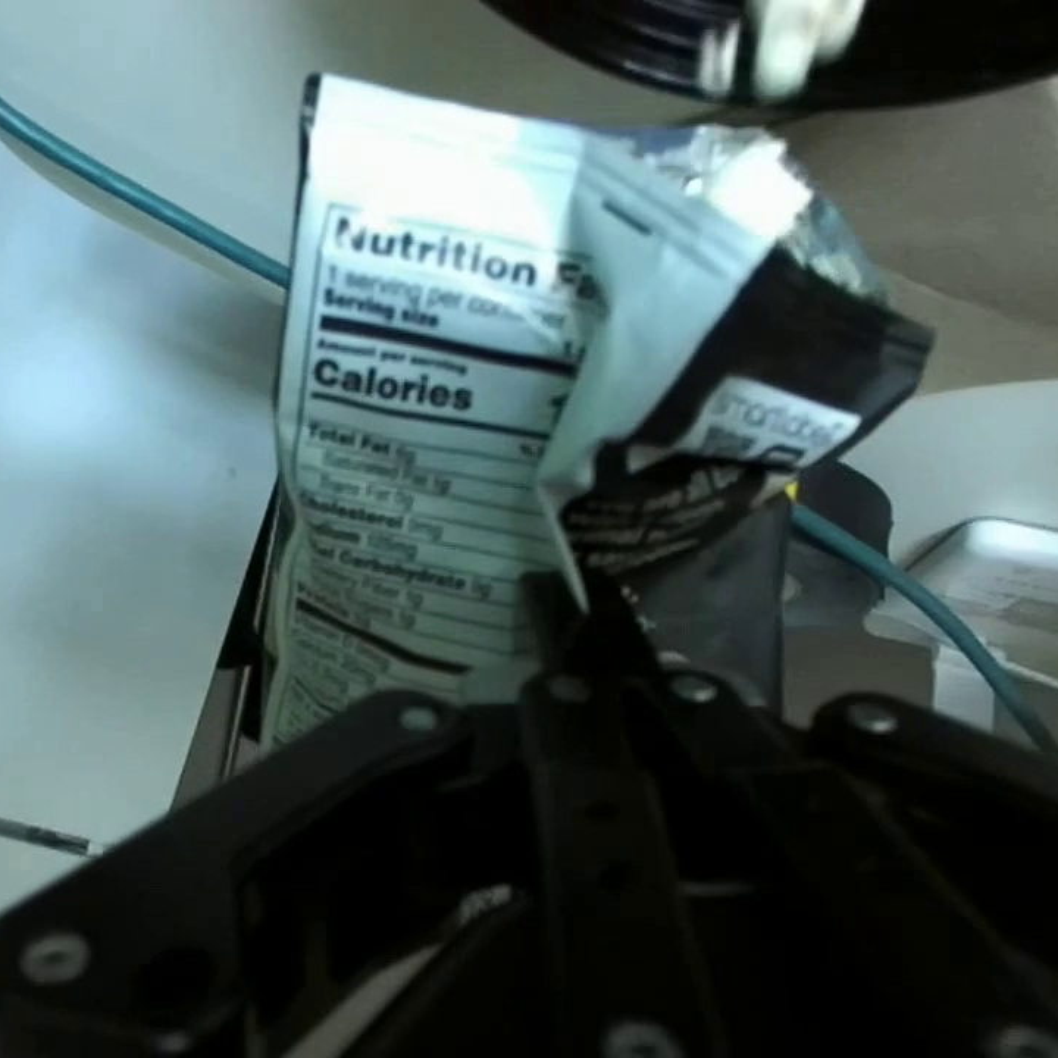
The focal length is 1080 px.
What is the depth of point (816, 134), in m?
0.31
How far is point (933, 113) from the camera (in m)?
0.29
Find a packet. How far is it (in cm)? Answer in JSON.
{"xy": [573, 372], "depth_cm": 14.8}
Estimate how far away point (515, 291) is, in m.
0.14
